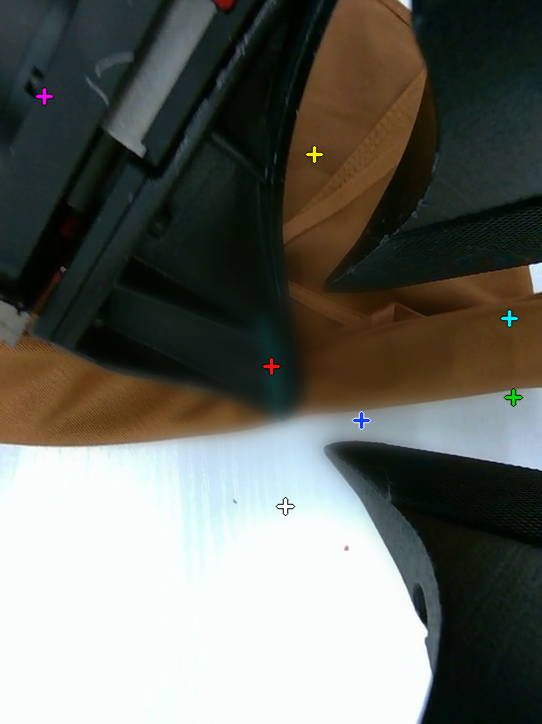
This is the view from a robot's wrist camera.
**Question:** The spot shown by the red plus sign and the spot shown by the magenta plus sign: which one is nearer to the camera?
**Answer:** the spot shown by the magenta plus sign

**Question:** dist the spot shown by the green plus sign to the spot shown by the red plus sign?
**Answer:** 5 inches

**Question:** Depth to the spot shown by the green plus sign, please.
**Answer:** 8 inches

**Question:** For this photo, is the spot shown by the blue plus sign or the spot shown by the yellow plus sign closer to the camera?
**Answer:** the spot shown by the blue plus sign

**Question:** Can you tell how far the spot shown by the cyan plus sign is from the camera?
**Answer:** 7 inches

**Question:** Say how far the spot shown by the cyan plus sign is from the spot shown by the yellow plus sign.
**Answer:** 4 inches

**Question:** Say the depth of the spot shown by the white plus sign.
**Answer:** 7 inches

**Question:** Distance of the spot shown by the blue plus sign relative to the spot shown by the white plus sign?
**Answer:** 2 inches

